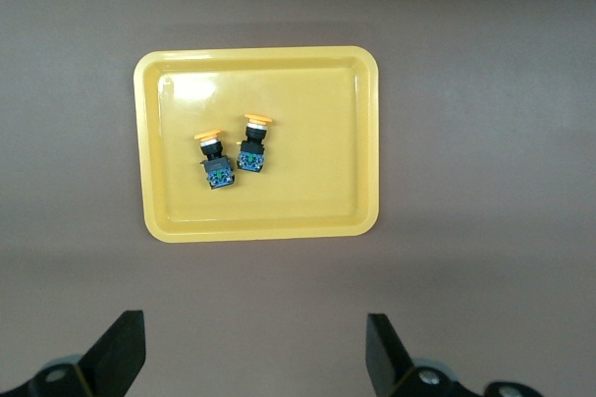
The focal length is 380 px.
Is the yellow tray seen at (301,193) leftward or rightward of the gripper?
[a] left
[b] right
b

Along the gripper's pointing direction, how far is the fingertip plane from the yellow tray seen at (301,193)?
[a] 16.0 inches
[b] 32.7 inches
a

